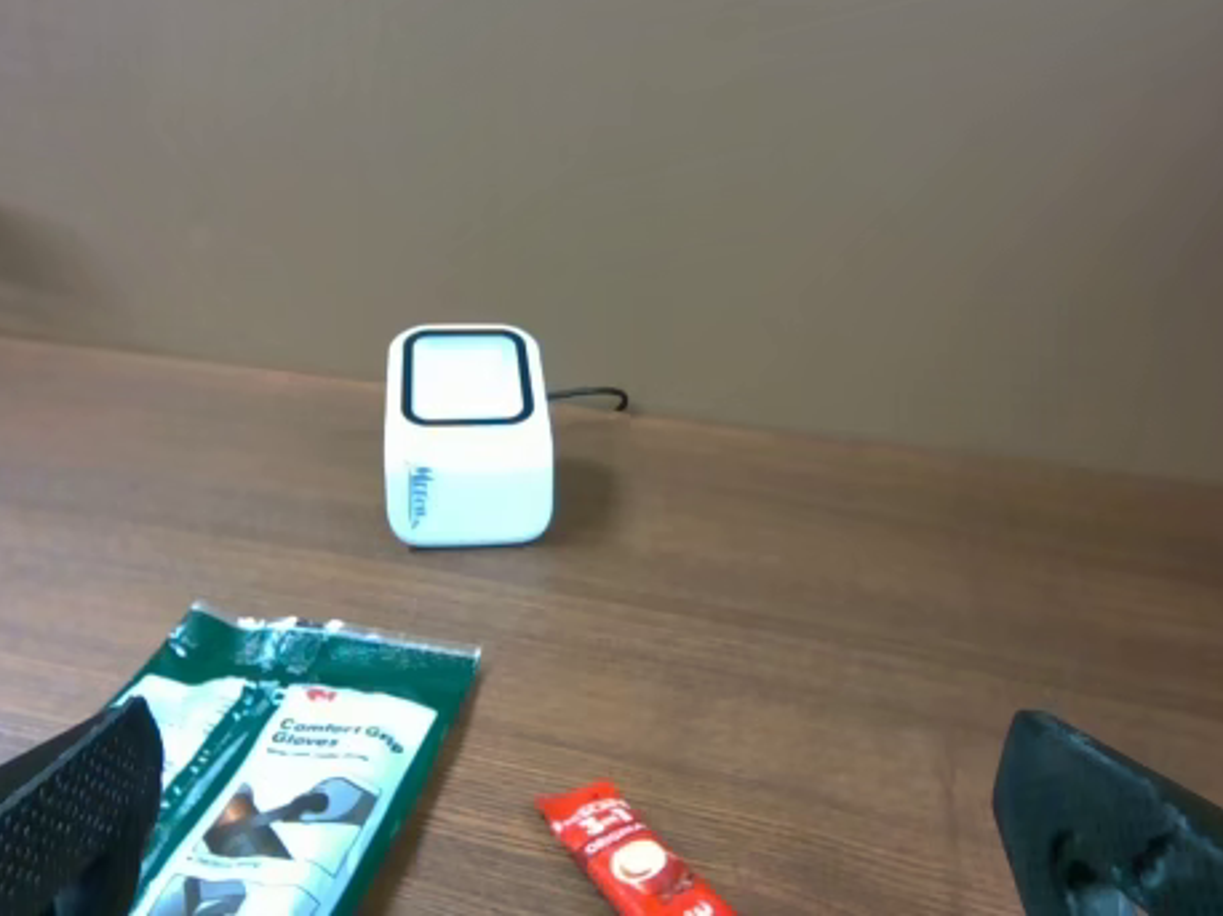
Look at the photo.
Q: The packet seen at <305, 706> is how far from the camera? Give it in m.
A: Approximately 0.335 meters.
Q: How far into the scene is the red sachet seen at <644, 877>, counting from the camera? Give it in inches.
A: Approximately 11.0 inches.
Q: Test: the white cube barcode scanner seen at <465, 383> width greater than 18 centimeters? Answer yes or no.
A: No.
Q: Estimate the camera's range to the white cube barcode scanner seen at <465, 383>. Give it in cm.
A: Approximately 48.4 centimeters.
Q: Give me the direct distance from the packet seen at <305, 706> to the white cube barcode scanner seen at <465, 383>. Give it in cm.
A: Approximately 20.5 centimeters.
